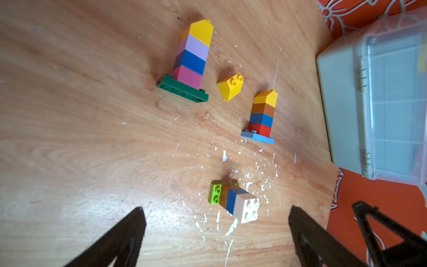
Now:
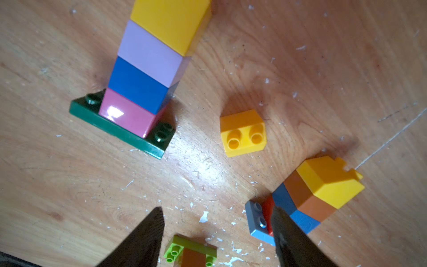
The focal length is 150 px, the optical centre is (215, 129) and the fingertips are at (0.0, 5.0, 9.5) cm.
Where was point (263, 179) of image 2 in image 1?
[243, 114]
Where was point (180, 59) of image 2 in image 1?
[208, 48]
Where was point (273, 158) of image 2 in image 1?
[243, 100]
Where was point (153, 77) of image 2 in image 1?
[199, 56]
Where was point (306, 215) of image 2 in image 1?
[267, 115]
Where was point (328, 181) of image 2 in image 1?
[267, 94]
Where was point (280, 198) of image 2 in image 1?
[253, 119]
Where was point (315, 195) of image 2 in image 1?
[266, 102]
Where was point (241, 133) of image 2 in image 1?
[233, 79]
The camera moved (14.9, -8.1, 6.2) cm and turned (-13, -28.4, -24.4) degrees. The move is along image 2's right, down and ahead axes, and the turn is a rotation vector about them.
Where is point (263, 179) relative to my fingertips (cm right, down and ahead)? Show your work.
Match in image 1: (243, 114)
Lens distortion: small
With the camera's turn undone = (243, 114) rotated by (13, 28.4, 24.4) degrees = (352, 106)
Disparity in x = 352 - 263 = 89 px
Pixels from centre = 352 - 215 = 137 px
Depth = (focal length · move right - pixels from centre · move ahead) / disparity = (150 · 14.9 - 137 · 6.2) / 89 = (2235 - 849.4) / 89 = 1385.6 / 89 = 15.6 cm
Right of the camera ≈ 5.0 cm
Down from the camera ≈ 4.9 cm
Offset = (right, down, depth) - fingertips = (5.0, 4.9, 15.6) - (0.0, 5.0, 9.5) = (5.0, -0.1, 6.1) cm
If I closed now, would that point be between the fingertips? no
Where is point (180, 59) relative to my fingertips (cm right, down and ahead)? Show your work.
Match in image 1: (208, 48)
Lens distortion: small
With the camera's turn undone = (208, 48) rotated by (13, 28.4, 24.4) degrees = (352, 0)
Disparity in x = 352 - 180 = 172 px
Pixels from centre = 352 - 215 = 137 px
Depth = (focal length · move right - pixels from centre · move ahead) / disparity = (150 · 14.9 - 137 · 6.2) / 172 = (2235 - 849.4) / 172 = 1385.6 / 172 = 8.1 cm
Right of the camera ≈ -1.9 cm
Down from the camera ≈ -3.5 cm
Offset = (right, down, depth) - fingertips = (-1.9, -3.5, 8.1) - (0.0, 5.0, 9.5) = (-1.9, -8.5, -1.4) cm
If I closed now, would that point be between the fingertips? no
